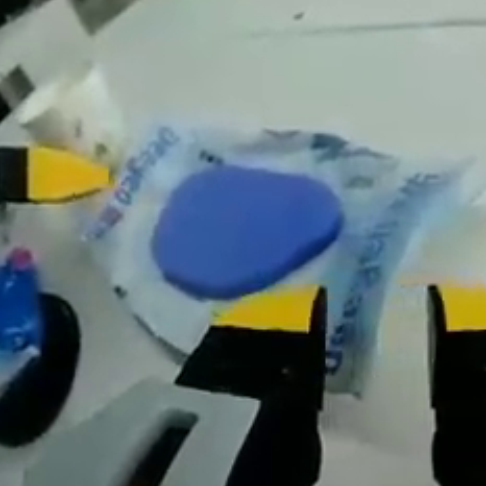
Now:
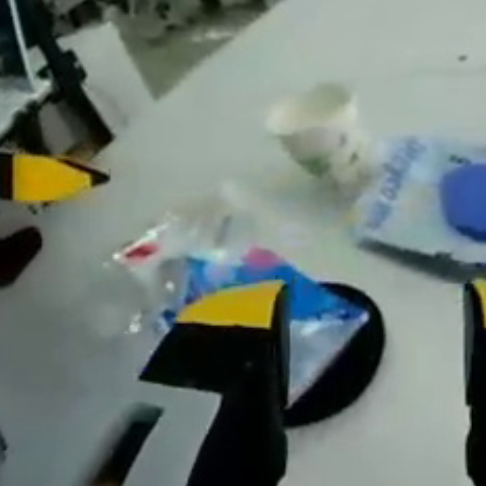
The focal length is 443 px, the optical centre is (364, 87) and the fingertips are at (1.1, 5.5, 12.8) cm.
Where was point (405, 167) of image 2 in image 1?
[148, 165]
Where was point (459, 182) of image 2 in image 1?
[191, 191]
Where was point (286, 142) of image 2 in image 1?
[30, 129]
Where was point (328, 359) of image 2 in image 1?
[9, 383]
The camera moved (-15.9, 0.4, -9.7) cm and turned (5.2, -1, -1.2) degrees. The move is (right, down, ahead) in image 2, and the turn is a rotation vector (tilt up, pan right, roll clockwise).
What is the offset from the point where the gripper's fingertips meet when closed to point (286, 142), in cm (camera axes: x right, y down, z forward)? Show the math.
In image 1: (30, 129)
Lens distortion: too large to triangulate
Estimated depth ≈ 32.9 cm
Right of the camera ≈ -5.9 cm
Down from the camera ≈ 4.2 cm
Offset = (right, down, depth) - fingertips = (-5.9, 4.2, 32.9) - (1.1, 5.5, 12.8) = (-7.0, -1.3, 20.1) cm
Between the fingers? no
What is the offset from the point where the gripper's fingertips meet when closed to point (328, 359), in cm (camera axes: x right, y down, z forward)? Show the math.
In image 1: (9, 383)
Lens distortion: too large to triangulate
Estimated depth ≈ 20.0 cm
Right of the camera ≈ -1.9 cm
Down from the camera ≈ 14.3 cm
Offset = (right, down, depth) - fingertips = (-1.9, 14.3, 20.0) - (1.1, 5.5, 12.8) = (-3.0, 8.8, 7.2) cm
Between the fingers? no
